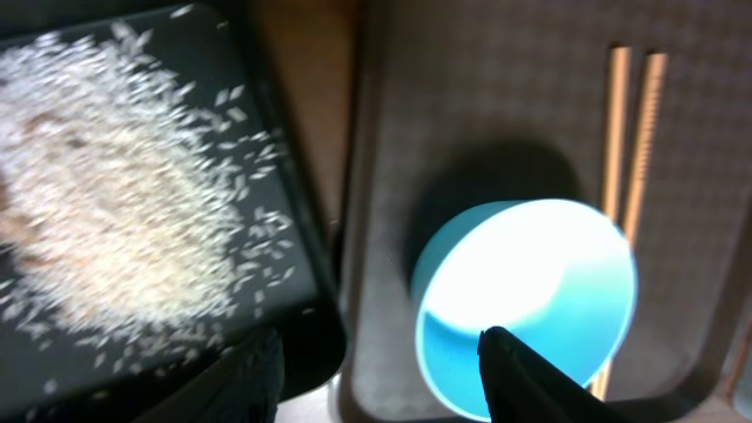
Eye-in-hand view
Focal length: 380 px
[request] Right or left: which way to slide the gripper toward the light-blue bowl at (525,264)?
A: left
B: right
[reply] B
[request] In the direction the gripper is pointing, how far off is the light-blue bowl?
A: 0.122 meters
B: 0.072 meters
[reply] A
